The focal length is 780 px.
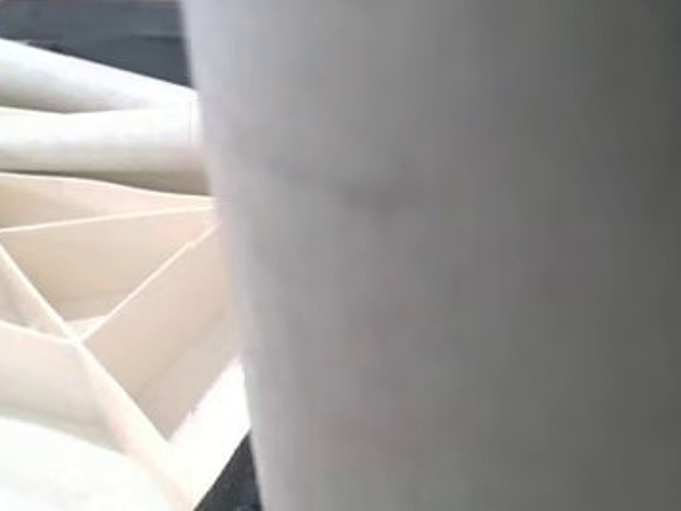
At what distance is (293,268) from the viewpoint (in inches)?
2.06

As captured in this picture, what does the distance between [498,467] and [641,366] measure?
0.012 m

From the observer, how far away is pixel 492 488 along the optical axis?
50mm

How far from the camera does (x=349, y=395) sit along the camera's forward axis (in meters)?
0.053

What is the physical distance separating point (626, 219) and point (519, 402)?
0.044 ft

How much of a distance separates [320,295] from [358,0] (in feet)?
0.061

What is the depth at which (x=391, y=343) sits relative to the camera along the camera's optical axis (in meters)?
0.049

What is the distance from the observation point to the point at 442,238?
0.045 metres

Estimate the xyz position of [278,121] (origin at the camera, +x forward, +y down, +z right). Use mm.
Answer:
(49, -8, -4)

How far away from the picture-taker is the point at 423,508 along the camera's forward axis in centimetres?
5.2

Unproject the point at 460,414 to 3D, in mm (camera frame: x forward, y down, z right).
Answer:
(49, 10, 8)

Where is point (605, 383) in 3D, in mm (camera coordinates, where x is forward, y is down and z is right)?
(45, 8, 16)

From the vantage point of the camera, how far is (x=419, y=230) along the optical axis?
4.6 cm

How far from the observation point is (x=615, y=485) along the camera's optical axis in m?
0.047

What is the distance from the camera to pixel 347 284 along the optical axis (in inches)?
1.96

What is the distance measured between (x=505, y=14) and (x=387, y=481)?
0.031 metres
